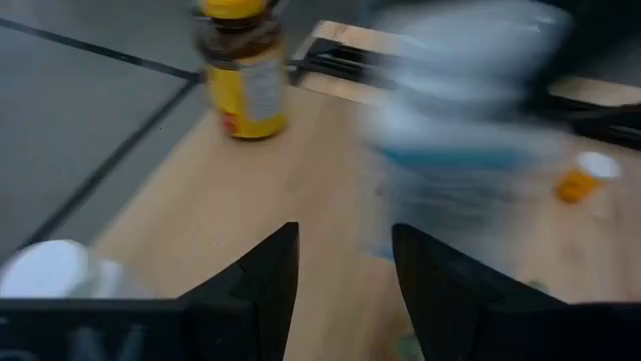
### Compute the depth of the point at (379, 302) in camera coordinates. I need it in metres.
0.239 m.

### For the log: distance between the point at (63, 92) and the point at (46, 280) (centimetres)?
216.4 cm.

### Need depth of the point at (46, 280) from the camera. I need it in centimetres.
15.6 cm.

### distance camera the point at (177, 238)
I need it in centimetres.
26.1 cm.

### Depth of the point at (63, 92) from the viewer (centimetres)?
178.8 cm.

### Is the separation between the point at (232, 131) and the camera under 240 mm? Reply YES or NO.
NO.

